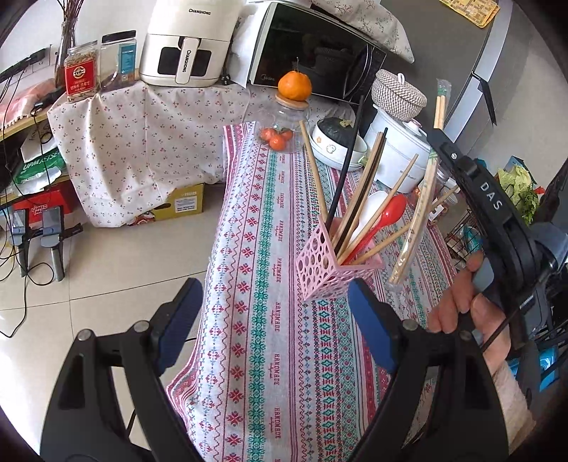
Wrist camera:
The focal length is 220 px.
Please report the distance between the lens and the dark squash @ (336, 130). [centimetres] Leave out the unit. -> 47
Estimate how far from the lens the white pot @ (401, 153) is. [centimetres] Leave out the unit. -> 46
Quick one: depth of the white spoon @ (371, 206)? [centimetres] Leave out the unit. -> 25
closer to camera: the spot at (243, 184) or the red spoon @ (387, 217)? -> red spoon @ (387, 217)
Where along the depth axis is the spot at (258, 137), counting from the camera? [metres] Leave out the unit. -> 0.50
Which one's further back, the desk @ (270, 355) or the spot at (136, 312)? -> spot at (136, 312)
